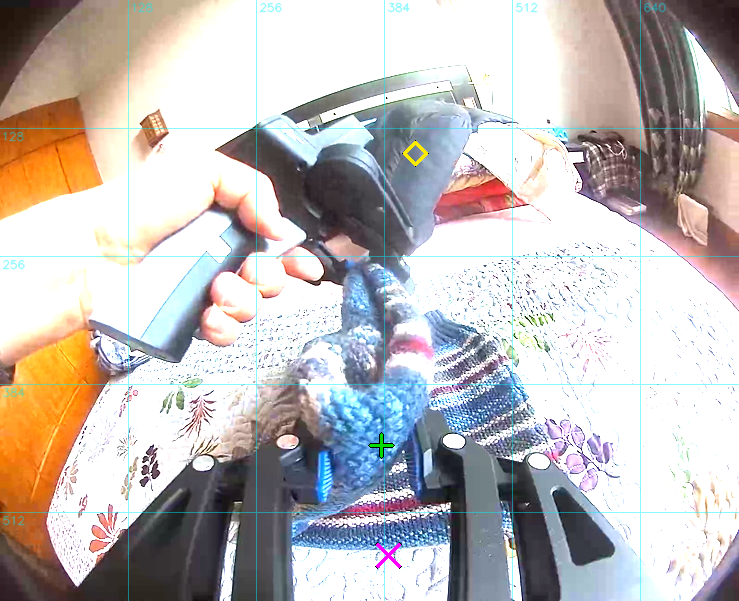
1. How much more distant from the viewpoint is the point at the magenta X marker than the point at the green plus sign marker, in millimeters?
96 mm
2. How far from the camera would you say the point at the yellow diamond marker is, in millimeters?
494 mm
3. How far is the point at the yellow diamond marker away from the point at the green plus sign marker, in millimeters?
555 mm
